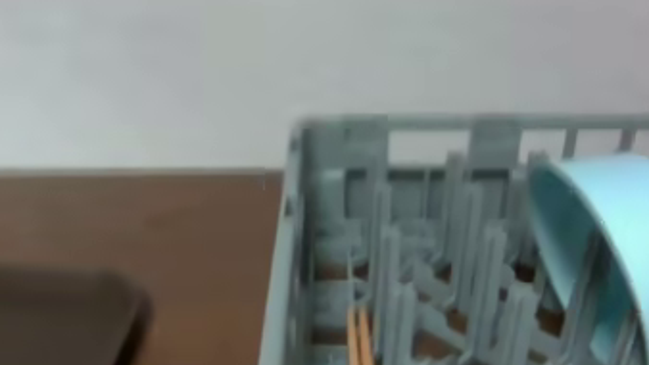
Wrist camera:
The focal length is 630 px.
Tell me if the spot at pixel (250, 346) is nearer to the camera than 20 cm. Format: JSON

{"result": false}

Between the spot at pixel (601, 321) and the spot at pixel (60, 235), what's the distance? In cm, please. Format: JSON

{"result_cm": 40.1}

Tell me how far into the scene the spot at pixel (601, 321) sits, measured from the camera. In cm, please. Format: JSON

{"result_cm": 34.8}

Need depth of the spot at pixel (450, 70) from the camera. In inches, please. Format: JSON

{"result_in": 23.2}

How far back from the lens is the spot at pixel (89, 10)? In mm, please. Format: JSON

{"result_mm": 558}

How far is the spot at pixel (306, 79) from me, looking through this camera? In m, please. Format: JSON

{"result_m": 0.589}

